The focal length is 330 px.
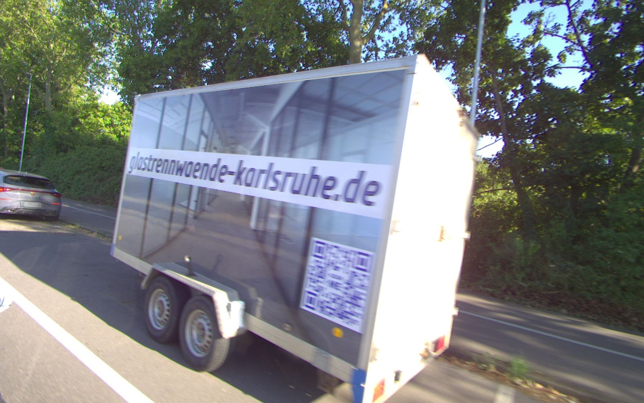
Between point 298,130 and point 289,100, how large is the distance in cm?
31

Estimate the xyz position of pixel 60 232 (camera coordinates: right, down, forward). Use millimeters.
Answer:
(-7292, 590, 9176)

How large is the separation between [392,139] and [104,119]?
1300 inches

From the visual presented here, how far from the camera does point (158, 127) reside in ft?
13.3

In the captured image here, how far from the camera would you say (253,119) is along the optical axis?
9.95 ft

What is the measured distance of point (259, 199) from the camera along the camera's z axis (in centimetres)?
291

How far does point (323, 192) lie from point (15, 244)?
773cm

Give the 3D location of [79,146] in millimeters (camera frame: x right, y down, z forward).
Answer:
(-16445, -4153, 22283)

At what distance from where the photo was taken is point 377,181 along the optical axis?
2262 mm

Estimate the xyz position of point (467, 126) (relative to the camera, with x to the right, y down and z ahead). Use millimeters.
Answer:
(1371, -766, 3143)

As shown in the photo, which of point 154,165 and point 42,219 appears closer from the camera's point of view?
point 154,165

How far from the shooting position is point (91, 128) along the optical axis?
27502 mm

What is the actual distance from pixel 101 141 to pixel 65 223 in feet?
56.6

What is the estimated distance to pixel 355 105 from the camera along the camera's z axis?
7.92ft

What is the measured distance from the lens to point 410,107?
216cm

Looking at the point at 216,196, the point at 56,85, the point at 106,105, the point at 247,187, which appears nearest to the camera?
the point at 247,187

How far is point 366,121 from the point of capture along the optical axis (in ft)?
7.64

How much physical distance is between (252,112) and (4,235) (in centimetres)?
822

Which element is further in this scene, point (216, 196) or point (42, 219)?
point (42, 219)

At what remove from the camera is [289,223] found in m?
2.67

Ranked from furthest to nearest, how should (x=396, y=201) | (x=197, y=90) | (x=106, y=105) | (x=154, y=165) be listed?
(x=106, y=105) → (x=154, y=165) → (x=197, y=90) → (x=396, y=201)

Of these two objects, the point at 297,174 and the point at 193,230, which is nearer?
the point at 297,174

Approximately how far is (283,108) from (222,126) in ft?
2.74
